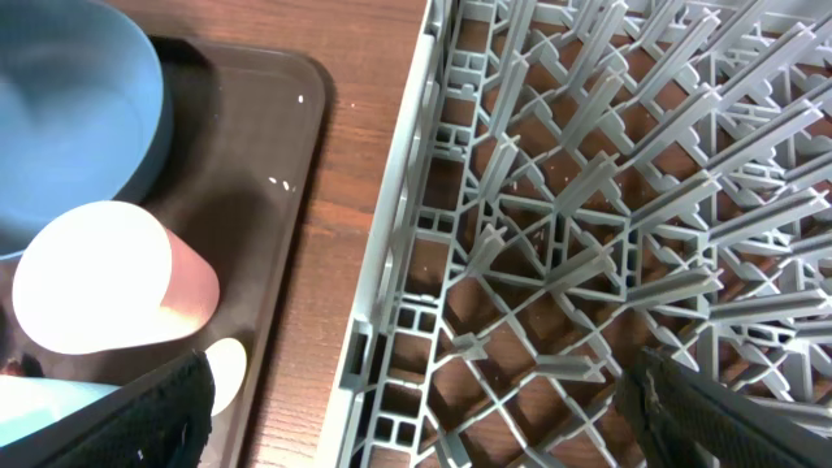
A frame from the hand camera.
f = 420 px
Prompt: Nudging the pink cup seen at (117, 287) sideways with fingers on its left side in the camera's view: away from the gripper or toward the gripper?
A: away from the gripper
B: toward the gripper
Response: B

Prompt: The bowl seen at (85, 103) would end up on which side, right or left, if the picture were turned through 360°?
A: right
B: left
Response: B

